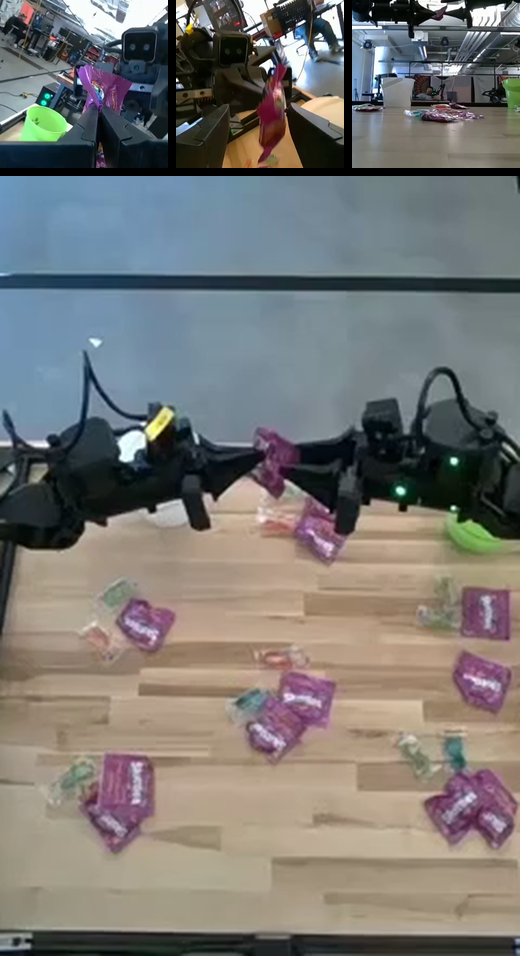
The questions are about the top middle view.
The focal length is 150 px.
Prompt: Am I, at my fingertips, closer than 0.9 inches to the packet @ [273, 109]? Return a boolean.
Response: true

